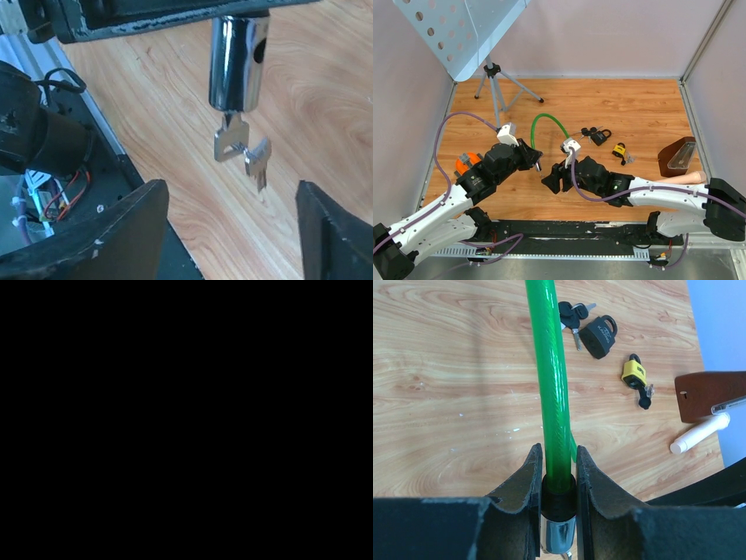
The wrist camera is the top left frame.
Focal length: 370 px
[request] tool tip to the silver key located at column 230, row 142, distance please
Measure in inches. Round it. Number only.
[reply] 1
